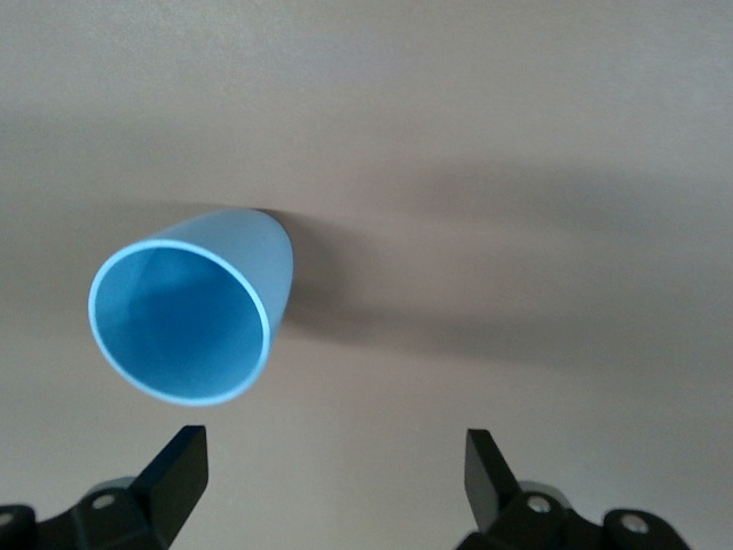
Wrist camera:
Query: At which pixel can you see the cup, and how far away, in inches?
Result: 196,309, 10.1 in
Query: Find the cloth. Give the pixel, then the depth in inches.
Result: Cloth not visible.
Query: If I drew a straight line from pixel 403,196 to pixel 704,226, how long would it be in inches?
Result: 7.2
